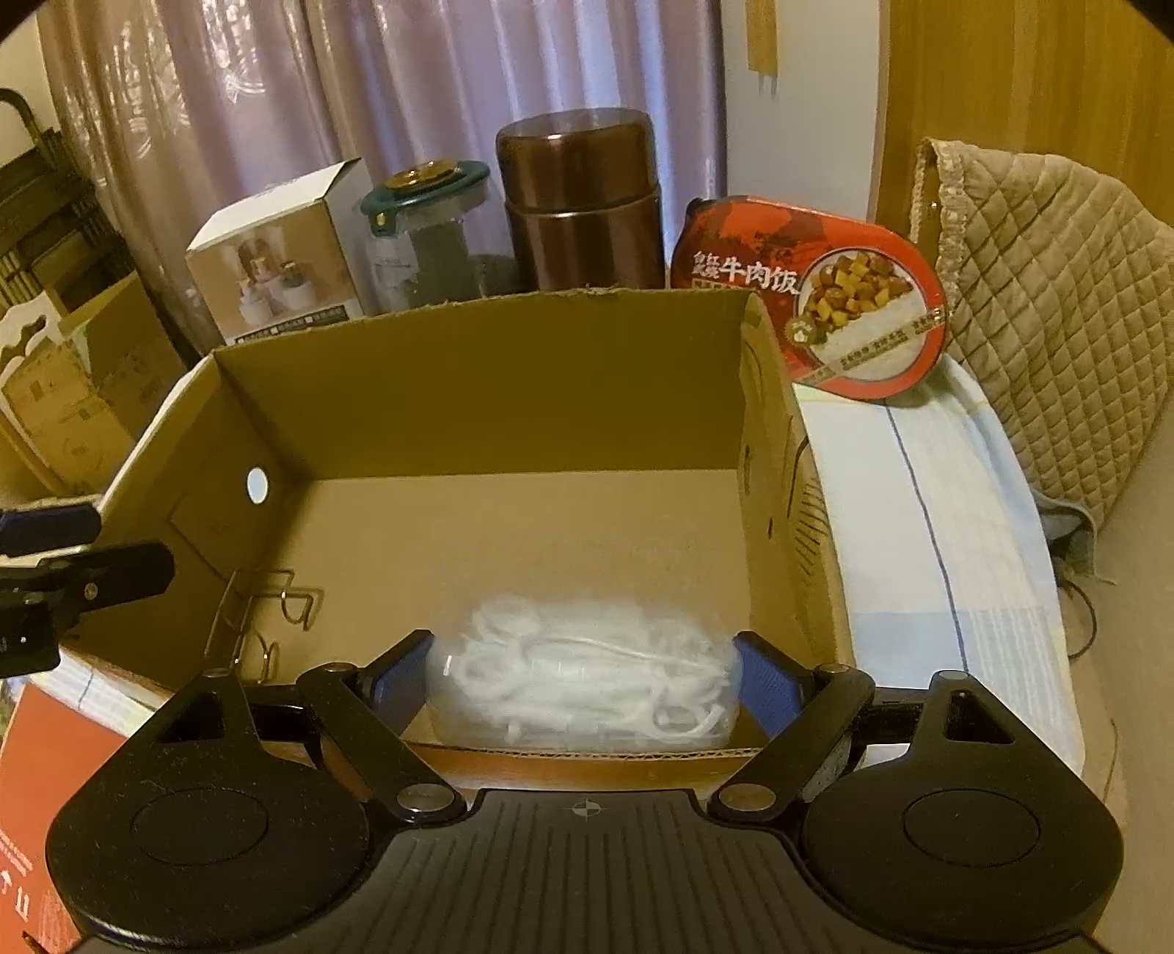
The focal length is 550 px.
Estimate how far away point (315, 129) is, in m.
0.96
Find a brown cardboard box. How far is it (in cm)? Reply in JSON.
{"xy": [446, 459], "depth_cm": 34.5}
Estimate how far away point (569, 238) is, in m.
0.34
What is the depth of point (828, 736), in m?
0.07
